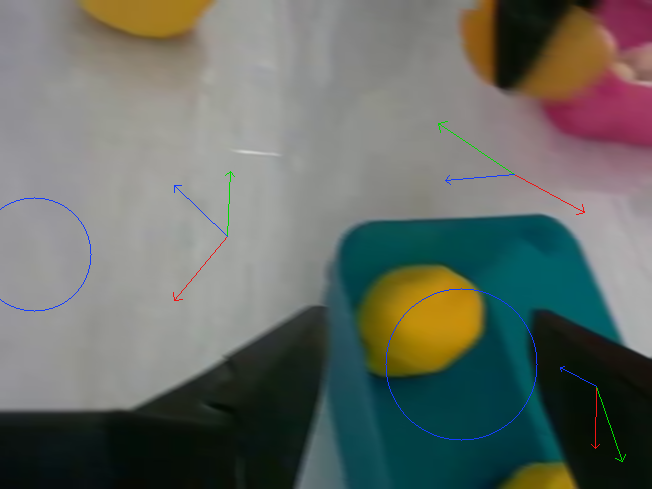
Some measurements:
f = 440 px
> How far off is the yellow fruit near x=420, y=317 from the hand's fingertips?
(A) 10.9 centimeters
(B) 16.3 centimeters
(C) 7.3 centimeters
C
